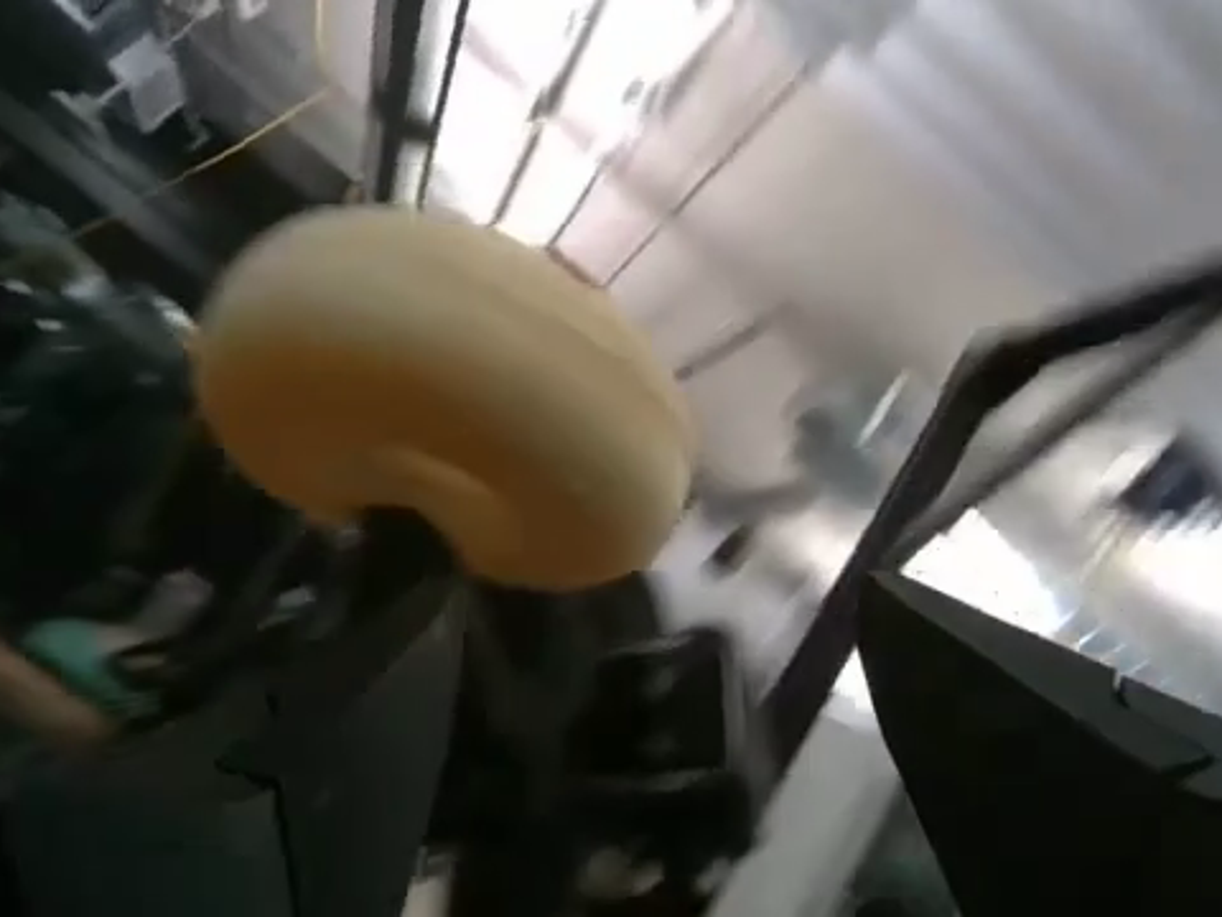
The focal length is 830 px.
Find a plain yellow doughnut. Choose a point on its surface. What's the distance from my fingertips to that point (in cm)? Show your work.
Where the fingertips would meet: at (672, 610), depth: about 11.0 cm
Plain yellow doughnut: at (428, 380), depth: about 10.7 cm
Ahead = object depth - fingertip depth = 10.7 - 11.0 = -0.3 cm
Right of the fingertips: about -3.2 cm
Down from the fingertips: about -3.0 cm
Straight-line distance = sqrt(ahead^2 + right^2 + down^2) = sqrt((-0.3)^2 + (-3.2)^2 + (-3.0)^2) = 4.4 cm
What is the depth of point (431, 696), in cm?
9.0
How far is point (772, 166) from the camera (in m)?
2.270
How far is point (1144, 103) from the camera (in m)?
1.528
